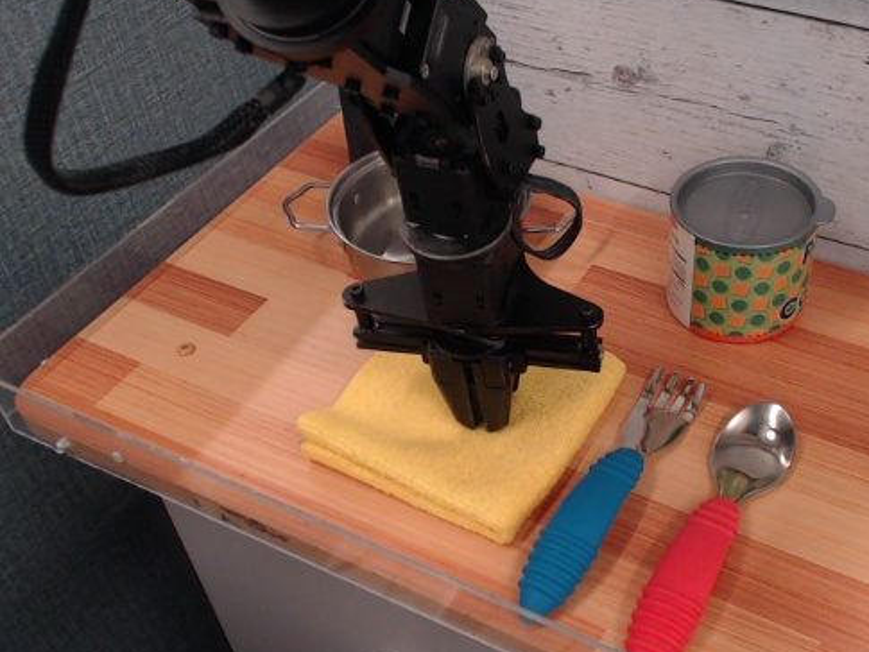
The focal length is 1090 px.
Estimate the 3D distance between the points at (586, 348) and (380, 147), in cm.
11.4
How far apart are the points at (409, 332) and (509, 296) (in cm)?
4.6
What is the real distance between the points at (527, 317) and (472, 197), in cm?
6.7
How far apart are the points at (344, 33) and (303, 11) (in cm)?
1.0
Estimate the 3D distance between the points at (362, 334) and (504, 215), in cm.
9.0
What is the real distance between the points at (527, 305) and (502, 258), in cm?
2.4
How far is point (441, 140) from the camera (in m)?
0.36
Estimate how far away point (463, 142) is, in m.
0.36
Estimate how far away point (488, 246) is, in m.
0.38
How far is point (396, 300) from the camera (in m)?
0.43
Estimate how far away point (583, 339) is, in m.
0.42
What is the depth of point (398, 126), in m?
0.37
